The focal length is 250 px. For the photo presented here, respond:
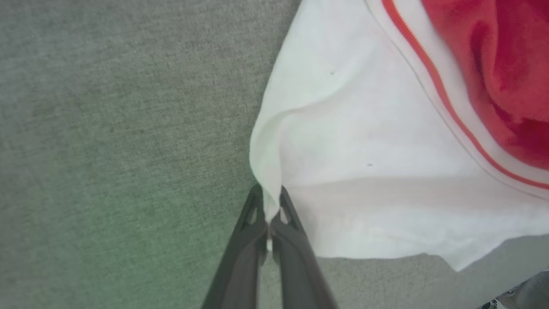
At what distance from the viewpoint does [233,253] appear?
6.7cm

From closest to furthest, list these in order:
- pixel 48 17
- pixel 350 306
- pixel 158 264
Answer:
pixel 48 17 → pixel 158 264 → pixel 350 306

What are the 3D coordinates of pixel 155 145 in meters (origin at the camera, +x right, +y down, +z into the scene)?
(-0.044, -0.003, 0.091)

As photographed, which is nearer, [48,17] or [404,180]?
[48,17]

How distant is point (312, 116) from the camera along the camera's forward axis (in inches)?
3.97

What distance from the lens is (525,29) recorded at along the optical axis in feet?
0.302

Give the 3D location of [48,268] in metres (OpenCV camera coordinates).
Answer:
(-0.087, 0.044, 0.088)

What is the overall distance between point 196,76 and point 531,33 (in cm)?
12.9

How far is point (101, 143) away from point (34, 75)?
2.9 centimetres

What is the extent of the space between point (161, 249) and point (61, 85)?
70 millimetres

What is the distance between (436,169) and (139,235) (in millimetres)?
139

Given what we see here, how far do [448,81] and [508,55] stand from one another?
2.3cm

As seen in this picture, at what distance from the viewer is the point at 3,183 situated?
0.262ft

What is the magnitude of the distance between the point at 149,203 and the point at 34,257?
47mm

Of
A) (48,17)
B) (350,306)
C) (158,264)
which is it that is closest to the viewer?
(48,17)

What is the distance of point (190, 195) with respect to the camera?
0.321ft

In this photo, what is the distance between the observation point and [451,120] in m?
0.118

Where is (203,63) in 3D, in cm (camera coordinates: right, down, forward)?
(-2.6, -3.3, 9.1)

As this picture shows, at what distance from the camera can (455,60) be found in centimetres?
10.9

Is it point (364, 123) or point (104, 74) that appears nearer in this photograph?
point (104, 74)

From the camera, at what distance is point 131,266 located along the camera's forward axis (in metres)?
0.097

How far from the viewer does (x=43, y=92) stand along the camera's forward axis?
0.080 meters

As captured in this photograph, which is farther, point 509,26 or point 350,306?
point 350,306
